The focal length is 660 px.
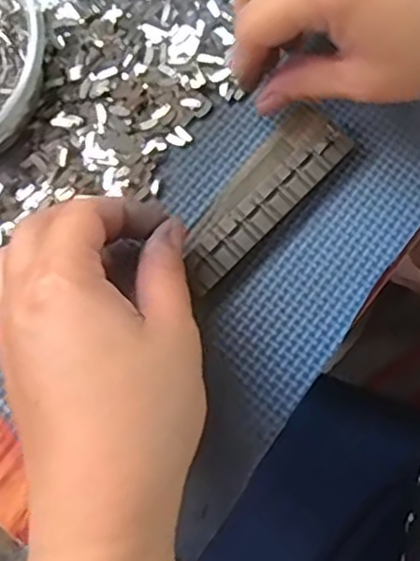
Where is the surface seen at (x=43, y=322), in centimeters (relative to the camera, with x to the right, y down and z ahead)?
(-5.2, 1.3, 22.8)

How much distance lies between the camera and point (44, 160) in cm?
31.6

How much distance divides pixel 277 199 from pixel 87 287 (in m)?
0.103

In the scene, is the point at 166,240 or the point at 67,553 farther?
the point at 166,240

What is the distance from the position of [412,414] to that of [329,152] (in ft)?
0.858

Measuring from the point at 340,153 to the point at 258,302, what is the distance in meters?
0.078

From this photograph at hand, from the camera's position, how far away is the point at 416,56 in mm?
236

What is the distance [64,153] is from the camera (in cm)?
31.4

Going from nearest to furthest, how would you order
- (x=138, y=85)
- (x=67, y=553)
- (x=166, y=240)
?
(x=67, y=553)
(x=166, y=240)
(x=138, y=85)

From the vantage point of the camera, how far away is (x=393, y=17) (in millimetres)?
225

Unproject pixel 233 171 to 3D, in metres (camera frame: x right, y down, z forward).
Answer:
(0.012, -0.052, 0.312)

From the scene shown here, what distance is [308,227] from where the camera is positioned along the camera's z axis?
300mm

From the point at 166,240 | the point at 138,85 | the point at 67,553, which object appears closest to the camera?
the point at 67,553

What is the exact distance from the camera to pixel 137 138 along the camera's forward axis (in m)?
0.315

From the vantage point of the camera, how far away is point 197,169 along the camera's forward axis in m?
0.316

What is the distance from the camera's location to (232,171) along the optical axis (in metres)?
0.313

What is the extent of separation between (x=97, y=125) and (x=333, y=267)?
12.9 cm

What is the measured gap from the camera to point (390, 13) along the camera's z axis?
22.5 cm

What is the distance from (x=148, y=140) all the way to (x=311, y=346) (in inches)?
4.85

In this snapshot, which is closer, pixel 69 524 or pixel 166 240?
pixel 69 524

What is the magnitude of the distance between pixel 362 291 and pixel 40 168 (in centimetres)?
15.8

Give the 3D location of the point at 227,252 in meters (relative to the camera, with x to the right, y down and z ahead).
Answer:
(0.009, -0.013, 0.295)

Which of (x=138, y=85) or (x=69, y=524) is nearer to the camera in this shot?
(x=69, y=524)
